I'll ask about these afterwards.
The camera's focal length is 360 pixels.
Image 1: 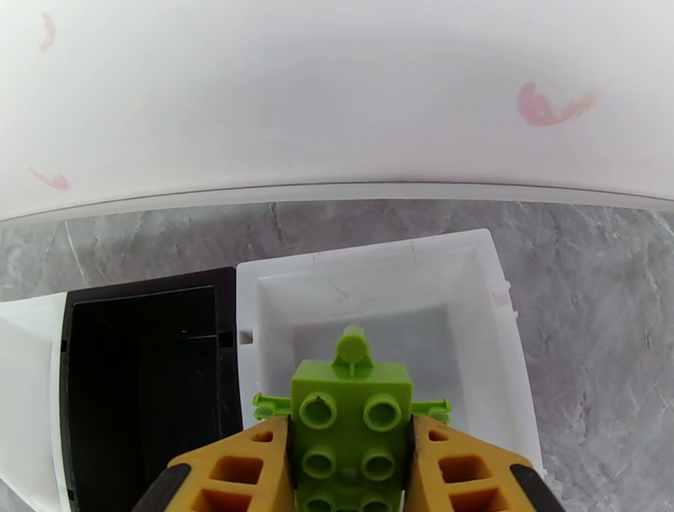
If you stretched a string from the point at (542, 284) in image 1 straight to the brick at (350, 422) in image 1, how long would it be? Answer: My estimate is 0.201 meters.
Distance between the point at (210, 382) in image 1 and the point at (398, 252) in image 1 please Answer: Approximately 0.147 meters.
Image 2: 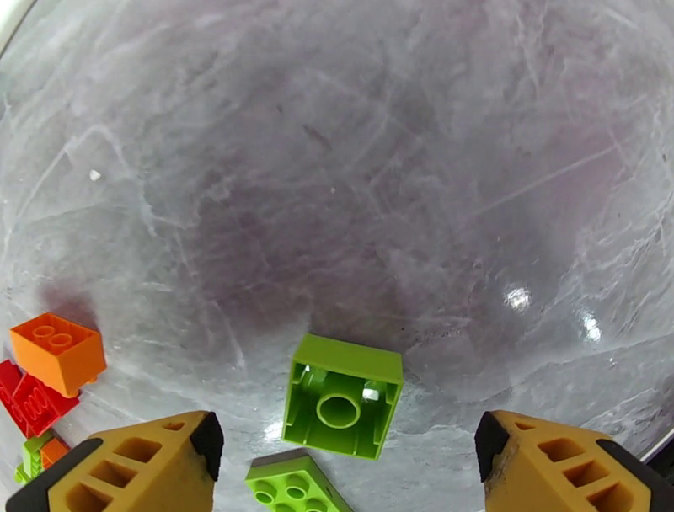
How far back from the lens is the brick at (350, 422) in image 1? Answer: Maybe 0.078 meters.
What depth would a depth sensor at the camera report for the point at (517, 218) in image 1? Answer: Looks like 0.245 meters.
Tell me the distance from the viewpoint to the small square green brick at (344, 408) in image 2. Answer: The depth is 0.101 meters.
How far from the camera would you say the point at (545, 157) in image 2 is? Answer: Somewhere near 0.097 meters.
